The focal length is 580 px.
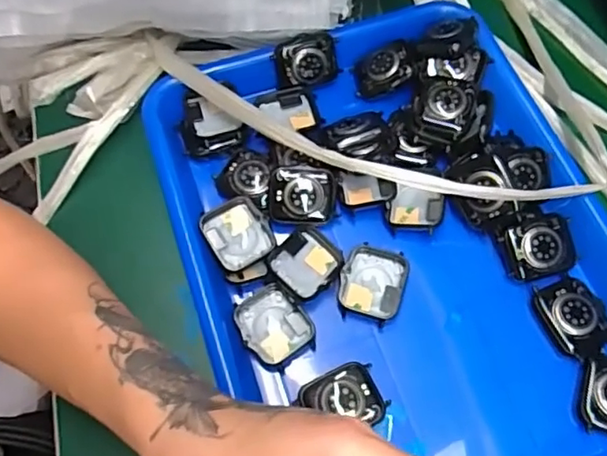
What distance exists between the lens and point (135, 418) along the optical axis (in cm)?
24.6

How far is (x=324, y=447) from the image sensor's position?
0.211 meters

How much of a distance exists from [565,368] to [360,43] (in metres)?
0.255

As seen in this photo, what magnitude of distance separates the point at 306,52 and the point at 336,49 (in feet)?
0.082

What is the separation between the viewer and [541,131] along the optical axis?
377 mm

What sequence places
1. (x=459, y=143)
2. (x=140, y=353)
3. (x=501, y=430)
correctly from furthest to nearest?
(x=459, y=143) > (x=501, y=430) > (x=140, y=353)

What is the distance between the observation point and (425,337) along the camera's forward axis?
1.181ft

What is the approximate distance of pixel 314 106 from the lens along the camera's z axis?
41.4 centimetres

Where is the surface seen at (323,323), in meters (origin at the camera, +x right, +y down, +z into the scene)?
(0.012, 0.058, 0.357)

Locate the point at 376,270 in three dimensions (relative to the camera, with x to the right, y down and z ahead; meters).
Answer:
(0.045, 0.026, 0.362)

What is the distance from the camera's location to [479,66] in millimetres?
396

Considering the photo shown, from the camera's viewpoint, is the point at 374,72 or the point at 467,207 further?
the point at 374,72

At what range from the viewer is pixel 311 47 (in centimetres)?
40.1

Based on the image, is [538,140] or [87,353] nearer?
[87,353]

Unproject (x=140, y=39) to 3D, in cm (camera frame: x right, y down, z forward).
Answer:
(-12.1, -14.1, 43.4)

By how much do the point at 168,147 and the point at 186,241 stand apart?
2.95 inches

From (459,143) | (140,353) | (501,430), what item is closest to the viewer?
(140,353)

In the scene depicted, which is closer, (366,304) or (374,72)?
(366,304)

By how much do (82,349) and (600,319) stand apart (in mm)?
285

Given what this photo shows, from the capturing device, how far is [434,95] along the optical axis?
0.382 m

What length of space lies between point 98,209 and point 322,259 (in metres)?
0.155

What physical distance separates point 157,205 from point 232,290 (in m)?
0.088

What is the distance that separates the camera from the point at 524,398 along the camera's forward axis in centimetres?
34.3
